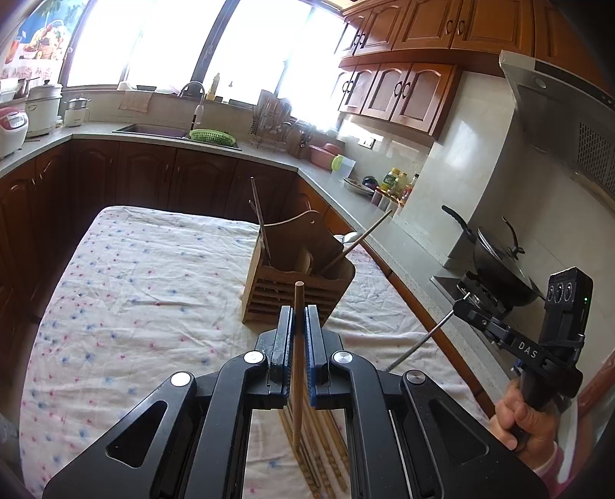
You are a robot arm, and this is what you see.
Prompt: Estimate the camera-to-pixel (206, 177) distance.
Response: The camera sees pixel (206, 177) at a depth of 1.221 m.

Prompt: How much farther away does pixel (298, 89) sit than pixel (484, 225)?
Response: Behind pixel (484, 225), at a greater camera distance, sits pixel (298, 89), by 0.970 m.

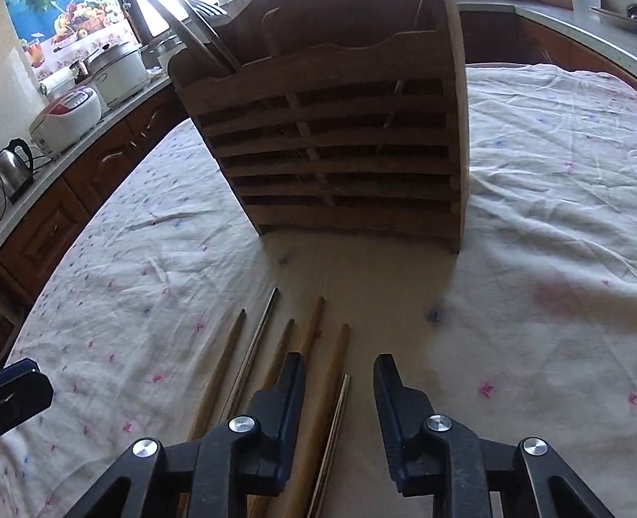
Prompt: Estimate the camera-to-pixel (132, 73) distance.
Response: The camera sees pixel (132, 73) at a depth of 1.185 m.

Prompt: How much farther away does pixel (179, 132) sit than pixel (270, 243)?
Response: Behind pixel (270, 243), at a greater camera distance, sits pixel (179, 132), by 0.291 m.

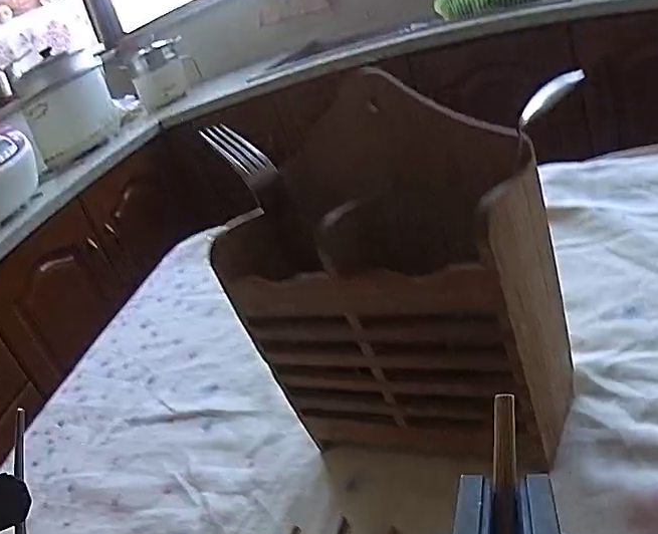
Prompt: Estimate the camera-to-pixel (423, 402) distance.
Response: The camera sees pixel (423, 402) at a depth of 0.283 m.

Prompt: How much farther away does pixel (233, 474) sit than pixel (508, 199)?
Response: Behind pixel (508, 199), at a greater camera distance, sits pixel (233, 474), by 0.131 m.

